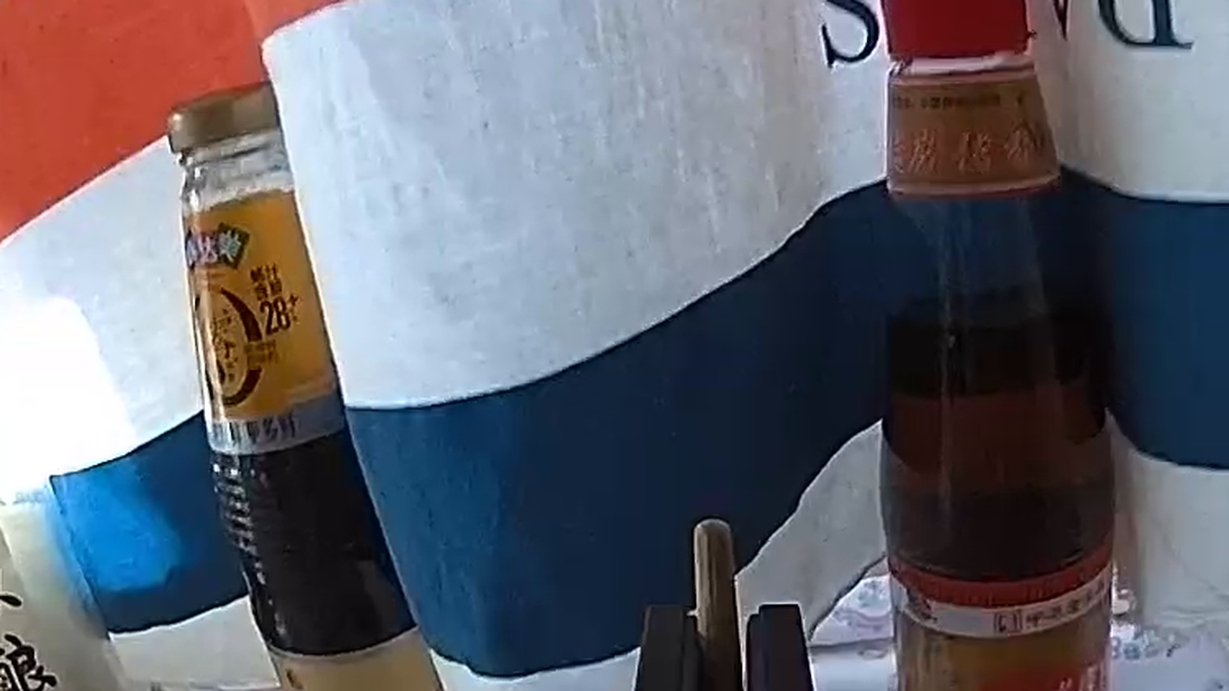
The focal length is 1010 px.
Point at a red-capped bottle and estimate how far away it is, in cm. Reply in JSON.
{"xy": [997, 447], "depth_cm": 24.1}
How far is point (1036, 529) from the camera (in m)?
0.241
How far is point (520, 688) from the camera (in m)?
0.212
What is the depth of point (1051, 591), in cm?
24.2
